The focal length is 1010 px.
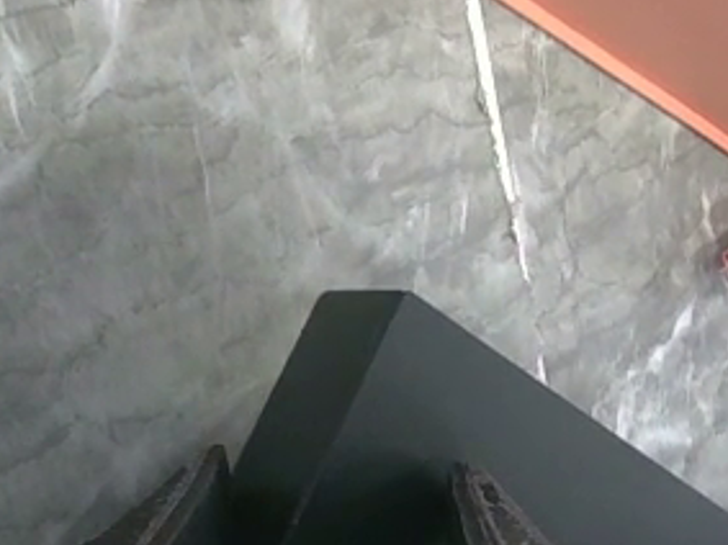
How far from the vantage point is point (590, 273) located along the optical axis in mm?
200

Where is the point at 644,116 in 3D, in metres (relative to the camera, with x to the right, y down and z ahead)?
(0.057, -0.032, 0.209)

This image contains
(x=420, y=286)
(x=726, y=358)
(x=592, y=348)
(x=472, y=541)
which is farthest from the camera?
(x=726, y=358)

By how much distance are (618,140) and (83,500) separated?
0.410ft

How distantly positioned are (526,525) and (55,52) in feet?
0.302

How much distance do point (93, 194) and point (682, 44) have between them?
110 mm

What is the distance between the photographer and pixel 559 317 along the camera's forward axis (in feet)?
0.643

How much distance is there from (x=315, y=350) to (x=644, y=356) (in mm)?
83

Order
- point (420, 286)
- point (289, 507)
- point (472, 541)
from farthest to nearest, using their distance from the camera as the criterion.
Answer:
point (420, 286) > point (289, 507) > point (472, 541)

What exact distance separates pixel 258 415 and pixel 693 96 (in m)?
0.112

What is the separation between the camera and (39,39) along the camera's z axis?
0.145 m

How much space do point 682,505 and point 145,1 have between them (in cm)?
12.3

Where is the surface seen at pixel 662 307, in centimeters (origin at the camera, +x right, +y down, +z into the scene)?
(6.3, 0.7, 21.1)

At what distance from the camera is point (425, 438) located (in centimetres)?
14.9

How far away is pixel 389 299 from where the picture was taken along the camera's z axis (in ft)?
0.490

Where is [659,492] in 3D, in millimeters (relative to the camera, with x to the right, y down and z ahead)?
(52, 39, 173)

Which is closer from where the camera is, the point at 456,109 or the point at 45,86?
the point at 45,86

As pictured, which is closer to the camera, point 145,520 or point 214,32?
point 145,520

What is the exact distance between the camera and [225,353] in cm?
15.8

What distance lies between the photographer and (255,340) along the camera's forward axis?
161mm

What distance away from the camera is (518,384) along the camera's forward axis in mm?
157

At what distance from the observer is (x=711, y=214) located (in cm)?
22.0
